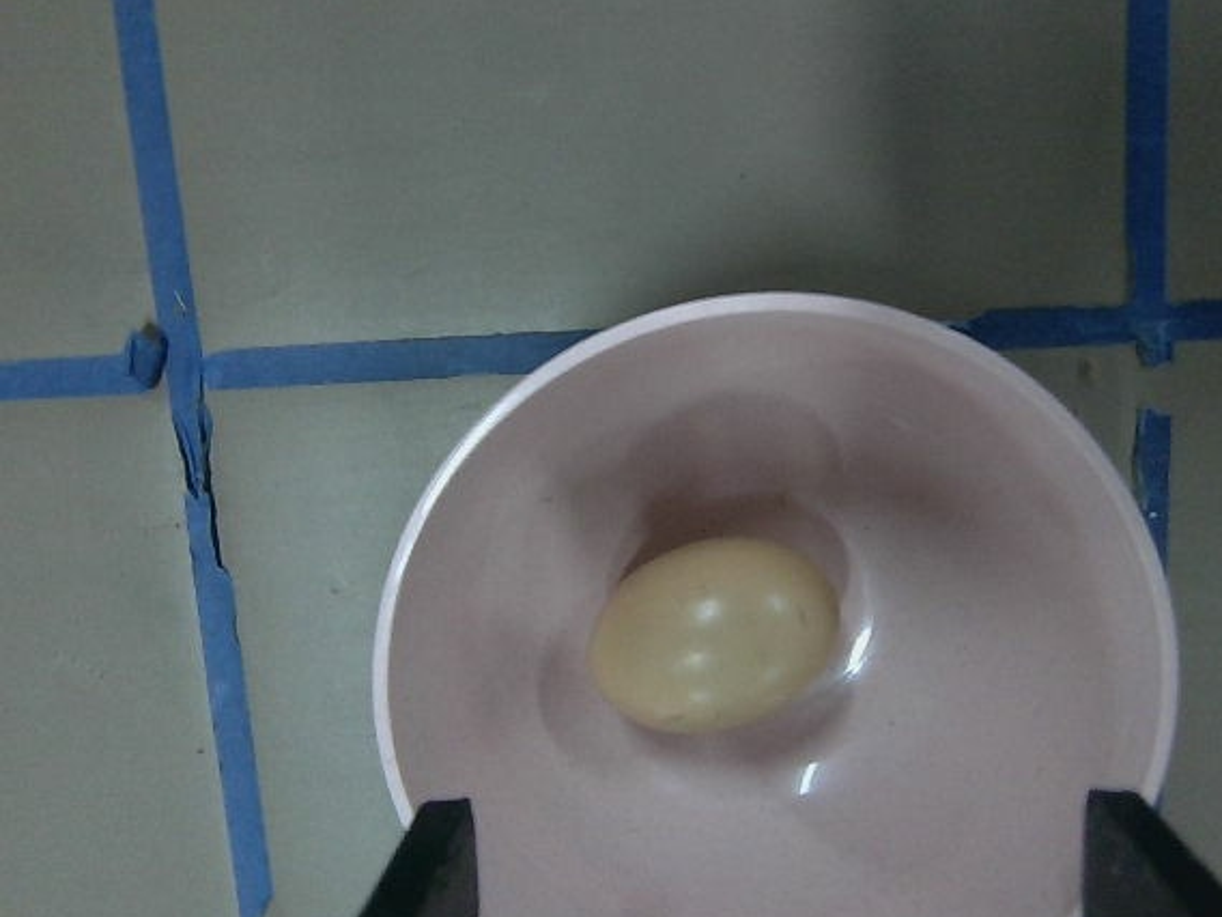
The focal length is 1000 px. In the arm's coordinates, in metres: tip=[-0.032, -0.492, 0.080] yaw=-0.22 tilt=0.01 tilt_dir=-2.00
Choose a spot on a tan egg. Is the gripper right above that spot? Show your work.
Tan egg: at (715, 633)
Going straight down, the gripper lands at: (752, 690)
Gap right in the picture ≈ -0.007 m
Gap up in the picture ≈ 0.014 m
Picture right, in the arm's axes = (cos(yaw), sin(yaw)) = (cos(-0.22), sin(-0.22)) = (0.976, -0.218)
Picture up, in the arm's axes = (-sin(yaw), cos(yaw)) = (0.218, 0.976)
Move = gap right × picture right + gap up × picture up = -0.007 × (0.976, -0.218) + 0.014 × (0.218, 0.976) = (-0.004, 0.015) m
New position = tip + move = (-0.032, -0.492) + (-0.004, 0.015) = (-0.036, -0.477) m
Distance to move = √((-0.004)² + 0.015²) = 0.016 m
Lined up (within 0.02 m)? 0.016 < 0.02, so yes
